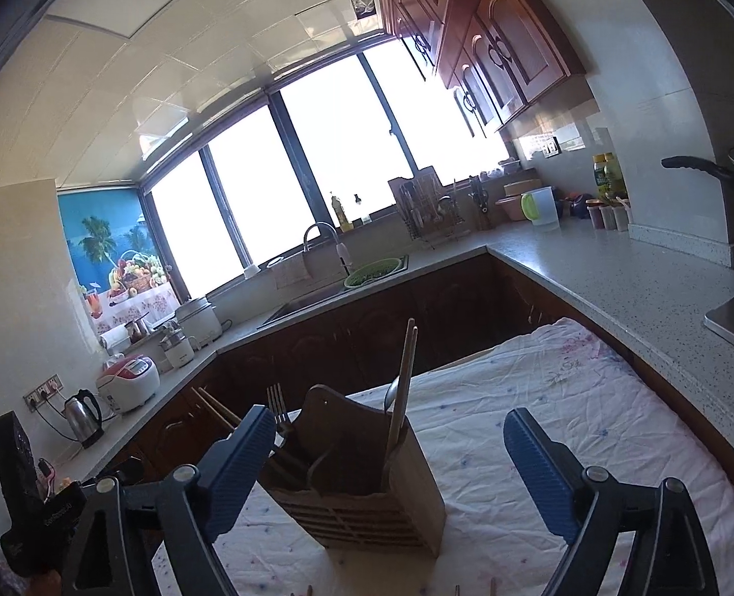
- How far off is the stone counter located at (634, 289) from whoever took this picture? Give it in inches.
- 16 inches
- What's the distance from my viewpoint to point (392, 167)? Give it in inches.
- 74 inches
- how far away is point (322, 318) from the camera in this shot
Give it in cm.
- 140 centimetres
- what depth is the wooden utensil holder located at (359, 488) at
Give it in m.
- 0.25 metres
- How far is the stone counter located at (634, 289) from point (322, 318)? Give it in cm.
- 120 centimetres
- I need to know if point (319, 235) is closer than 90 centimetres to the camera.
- no
